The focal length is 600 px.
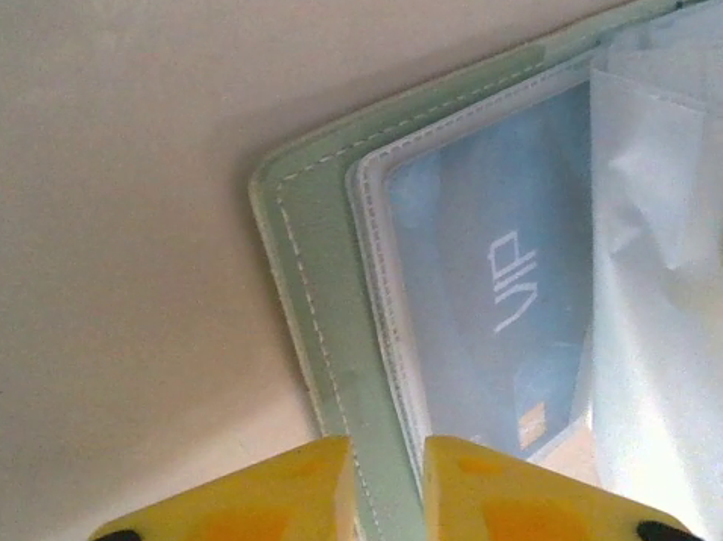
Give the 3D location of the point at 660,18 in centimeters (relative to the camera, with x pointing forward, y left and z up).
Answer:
(11.6, -6.1, 5.1)

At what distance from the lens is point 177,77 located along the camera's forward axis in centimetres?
7.5

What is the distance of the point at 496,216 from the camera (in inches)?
4.42

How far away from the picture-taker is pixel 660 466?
125 millimetres

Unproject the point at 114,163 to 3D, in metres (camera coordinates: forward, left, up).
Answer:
(0.075, 0.031, 0.013)

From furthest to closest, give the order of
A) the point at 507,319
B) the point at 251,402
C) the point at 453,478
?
the point at 507,319, the point at 251,402, the point at 453,478

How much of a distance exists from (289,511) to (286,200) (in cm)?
4.3

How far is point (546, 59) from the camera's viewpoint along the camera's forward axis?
0.108 metres

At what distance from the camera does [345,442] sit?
0.089 m

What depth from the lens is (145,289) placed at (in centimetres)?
8.4

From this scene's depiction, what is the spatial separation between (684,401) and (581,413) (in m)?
0.043

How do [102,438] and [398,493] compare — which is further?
[398,493]

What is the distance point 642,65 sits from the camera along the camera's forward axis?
4.17 inches

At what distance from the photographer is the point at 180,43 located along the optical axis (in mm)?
74

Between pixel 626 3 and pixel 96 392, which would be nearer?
pixel 96 392

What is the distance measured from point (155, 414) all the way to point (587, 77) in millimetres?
98

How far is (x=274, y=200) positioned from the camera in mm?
89

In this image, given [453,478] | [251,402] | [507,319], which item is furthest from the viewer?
[507,319]

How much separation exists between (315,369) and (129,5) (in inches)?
2.52

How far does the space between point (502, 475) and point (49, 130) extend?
0.069 m

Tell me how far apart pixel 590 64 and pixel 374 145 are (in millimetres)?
47

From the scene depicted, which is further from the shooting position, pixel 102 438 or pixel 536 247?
pixel 536 247

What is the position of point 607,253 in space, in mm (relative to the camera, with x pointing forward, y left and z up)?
(114, -48, 3)
